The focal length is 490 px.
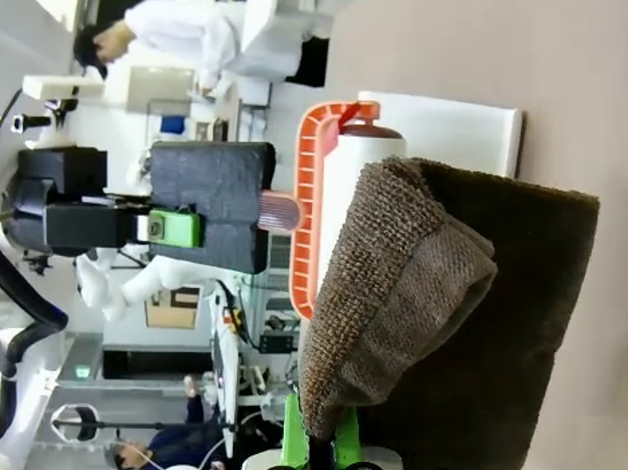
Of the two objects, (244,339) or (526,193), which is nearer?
(526,193)

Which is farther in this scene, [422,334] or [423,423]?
[423,423]

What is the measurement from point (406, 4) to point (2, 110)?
3932 millimetres

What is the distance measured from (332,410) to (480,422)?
5.9 cm

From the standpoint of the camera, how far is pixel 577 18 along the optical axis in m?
0.247

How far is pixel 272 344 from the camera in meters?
2.164

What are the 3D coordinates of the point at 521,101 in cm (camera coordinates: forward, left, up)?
(30.4, -14.0, 9.2)

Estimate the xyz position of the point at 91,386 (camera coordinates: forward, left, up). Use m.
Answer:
(5.028, 2.553, -1.700)

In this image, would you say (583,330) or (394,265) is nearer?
(394,265)

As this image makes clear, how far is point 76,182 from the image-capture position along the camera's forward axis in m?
0.356

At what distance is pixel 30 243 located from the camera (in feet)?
1.191

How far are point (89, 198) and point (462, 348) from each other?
0.311 meters

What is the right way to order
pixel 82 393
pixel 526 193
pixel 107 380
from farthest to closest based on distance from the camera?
1. pixel 107 380
2. pixel 82 393
3. pixel 526 193

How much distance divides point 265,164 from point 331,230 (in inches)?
2.49

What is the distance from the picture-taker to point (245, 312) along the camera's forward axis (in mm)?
2094

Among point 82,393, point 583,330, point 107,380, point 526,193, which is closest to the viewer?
point 526,193

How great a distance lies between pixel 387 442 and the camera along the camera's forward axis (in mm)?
135

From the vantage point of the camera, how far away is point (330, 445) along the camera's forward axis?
0.388ft

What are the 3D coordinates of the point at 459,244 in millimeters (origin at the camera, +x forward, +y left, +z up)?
(108, -33, -2)

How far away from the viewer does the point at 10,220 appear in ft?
1.183

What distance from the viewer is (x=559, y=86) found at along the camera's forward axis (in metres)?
0.268

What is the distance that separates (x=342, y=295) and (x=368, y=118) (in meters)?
0.169

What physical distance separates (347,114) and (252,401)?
2151 mm
